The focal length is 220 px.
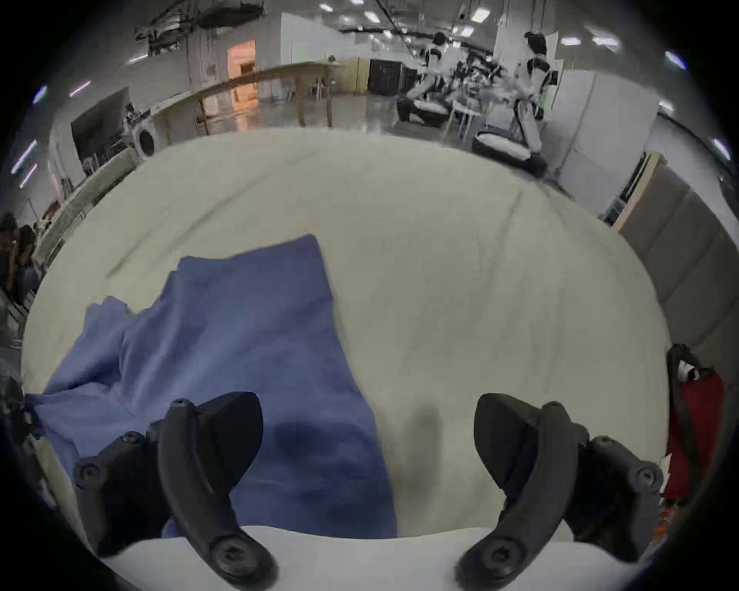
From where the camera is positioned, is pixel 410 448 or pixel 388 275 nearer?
pixel 410 448

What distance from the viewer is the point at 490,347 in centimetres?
14.9

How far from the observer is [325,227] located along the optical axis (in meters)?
0.214

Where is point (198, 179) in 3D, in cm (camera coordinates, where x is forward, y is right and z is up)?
(29.2, -32.5, 22.1)

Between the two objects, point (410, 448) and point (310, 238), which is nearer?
point (410, 448)

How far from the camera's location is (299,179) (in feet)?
0.911

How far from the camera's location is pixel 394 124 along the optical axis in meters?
2.310

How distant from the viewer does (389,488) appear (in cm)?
9.3

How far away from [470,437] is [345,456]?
0.080 meters

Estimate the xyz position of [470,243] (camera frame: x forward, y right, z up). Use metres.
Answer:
(0.220, 0.112, 0.057)

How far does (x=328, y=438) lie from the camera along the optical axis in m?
0.109

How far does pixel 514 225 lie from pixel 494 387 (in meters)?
0.243

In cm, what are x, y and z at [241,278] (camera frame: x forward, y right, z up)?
(17.0, -11.2, 1.5)

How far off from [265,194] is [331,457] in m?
0.298

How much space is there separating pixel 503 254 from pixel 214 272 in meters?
0.303

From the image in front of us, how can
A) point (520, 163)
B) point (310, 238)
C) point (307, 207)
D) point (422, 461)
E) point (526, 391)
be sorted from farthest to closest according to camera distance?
point (520, 163)
point (307, 207)
point (310, 238)
point (526, 391)
point (422, 461)

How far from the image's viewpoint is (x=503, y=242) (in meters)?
0.230

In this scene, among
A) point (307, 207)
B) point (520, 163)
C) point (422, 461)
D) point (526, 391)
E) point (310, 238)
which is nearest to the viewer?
point (422, 461)

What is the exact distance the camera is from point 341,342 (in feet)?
0.481

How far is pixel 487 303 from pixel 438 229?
10.1cm

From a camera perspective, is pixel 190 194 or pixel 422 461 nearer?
pixel 422 461

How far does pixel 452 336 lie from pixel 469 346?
0.050 ft

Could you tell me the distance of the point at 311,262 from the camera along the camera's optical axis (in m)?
0.185
